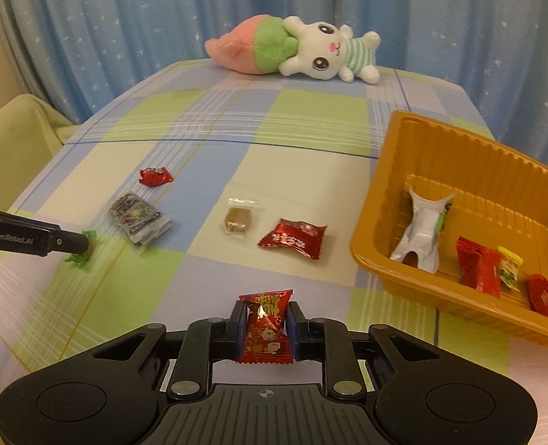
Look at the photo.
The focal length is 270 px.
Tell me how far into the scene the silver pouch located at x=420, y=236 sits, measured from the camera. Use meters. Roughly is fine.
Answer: Somewhere near 0.20 m.
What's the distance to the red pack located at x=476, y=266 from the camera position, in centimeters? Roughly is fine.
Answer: The depth is 17 cm.
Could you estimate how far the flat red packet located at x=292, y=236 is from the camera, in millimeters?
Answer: Close to 222 mm.
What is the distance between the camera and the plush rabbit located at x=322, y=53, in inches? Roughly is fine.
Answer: Roughly 17 in.
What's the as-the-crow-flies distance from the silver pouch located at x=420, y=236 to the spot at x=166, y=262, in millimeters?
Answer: Close to 216 mm.
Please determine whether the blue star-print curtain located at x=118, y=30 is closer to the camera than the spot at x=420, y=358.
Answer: No.
